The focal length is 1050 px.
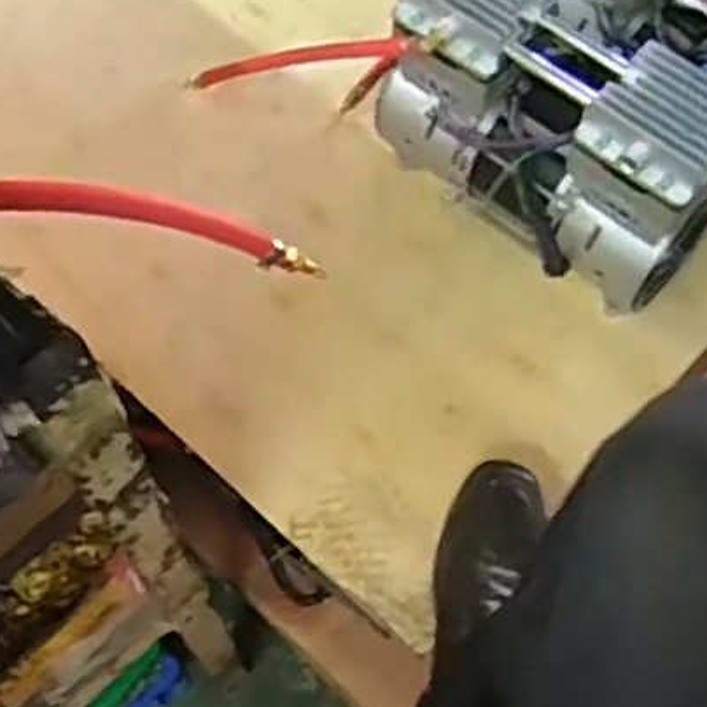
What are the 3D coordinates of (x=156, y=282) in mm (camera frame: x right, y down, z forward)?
(-173, -61, 934)

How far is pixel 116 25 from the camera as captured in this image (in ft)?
3.66

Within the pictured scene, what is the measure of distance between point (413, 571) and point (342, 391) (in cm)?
17.0

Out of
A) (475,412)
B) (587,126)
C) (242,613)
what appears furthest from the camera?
(242,613)

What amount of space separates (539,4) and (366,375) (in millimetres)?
335

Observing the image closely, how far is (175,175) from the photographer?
105.7cm

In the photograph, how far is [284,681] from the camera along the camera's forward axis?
1.12 meters

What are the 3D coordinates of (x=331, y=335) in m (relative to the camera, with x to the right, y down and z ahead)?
(-0.019, -0.015, 0.930)

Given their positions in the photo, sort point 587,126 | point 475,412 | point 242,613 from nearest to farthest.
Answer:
1. point 587,126
2. point 475,412
3. point 242,613

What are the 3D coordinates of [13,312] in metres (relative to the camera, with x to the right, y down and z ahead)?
(-0.157, -0.018, 0.493)

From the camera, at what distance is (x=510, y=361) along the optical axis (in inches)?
37.06

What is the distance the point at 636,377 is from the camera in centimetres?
93.2

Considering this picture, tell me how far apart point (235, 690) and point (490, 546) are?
1.440ft

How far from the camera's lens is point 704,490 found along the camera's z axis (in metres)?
0.39

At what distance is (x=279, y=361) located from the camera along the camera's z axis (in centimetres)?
91.1

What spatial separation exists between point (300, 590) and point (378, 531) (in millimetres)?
173

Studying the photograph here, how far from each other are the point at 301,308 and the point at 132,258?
0.16 meters

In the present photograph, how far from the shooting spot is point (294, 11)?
3.642 ft

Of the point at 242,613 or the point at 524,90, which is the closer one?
the point at 524,90

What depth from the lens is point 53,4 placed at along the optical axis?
3.584 ft

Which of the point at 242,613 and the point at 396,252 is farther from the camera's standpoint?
the point at 242,613

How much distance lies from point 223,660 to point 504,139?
0.54 meters
